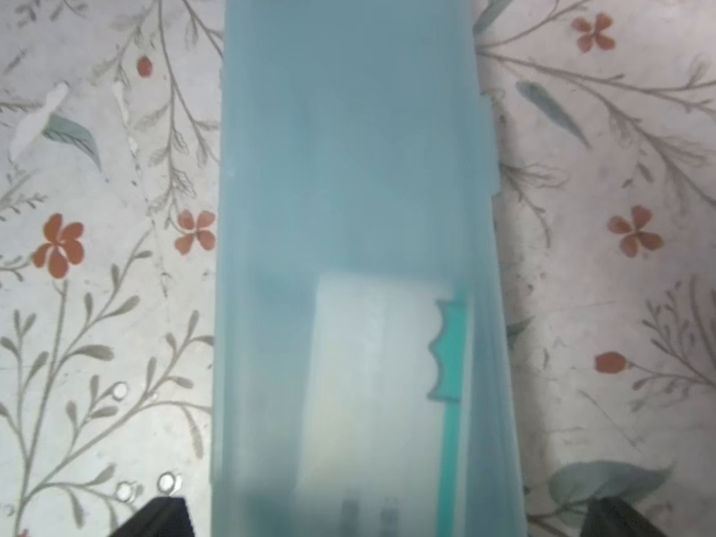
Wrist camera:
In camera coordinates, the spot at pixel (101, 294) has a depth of 14.4 cm.
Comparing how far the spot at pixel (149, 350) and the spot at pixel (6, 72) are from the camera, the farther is the spot at pixel (6, 72).
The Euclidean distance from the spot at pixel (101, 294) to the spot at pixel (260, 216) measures 5.6 cm.
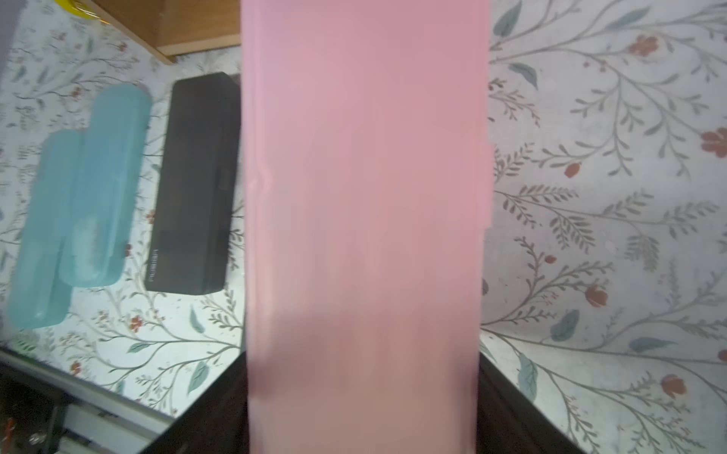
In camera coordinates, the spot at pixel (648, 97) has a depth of 17.7 cm.
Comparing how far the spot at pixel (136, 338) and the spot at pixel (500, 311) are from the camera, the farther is the spot at pixel (136, 338).
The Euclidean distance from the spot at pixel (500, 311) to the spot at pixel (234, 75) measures 33.3 cm.
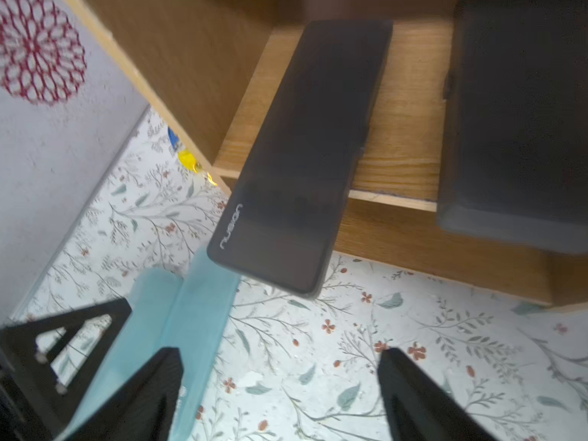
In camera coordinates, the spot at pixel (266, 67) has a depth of 23.7 cm.
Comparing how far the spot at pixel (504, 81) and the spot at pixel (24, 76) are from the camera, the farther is the spot at pixel (24, 76).
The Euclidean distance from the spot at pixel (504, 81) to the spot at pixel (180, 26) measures 19.2 cm.
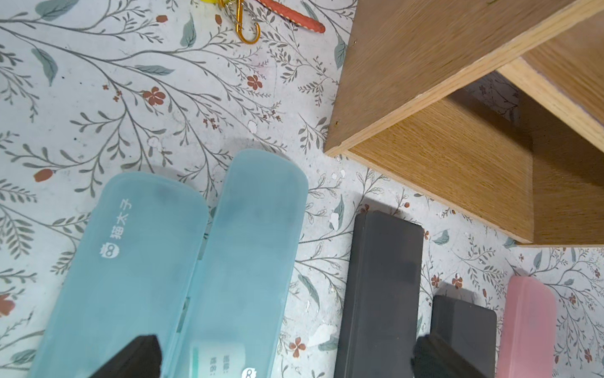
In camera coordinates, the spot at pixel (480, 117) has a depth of 36.4 cm.
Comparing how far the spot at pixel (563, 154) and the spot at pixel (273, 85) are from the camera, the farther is the spot at pixel (563, 154).
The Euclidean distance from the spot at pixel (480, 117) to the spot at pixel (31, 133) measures 45.1 cm.
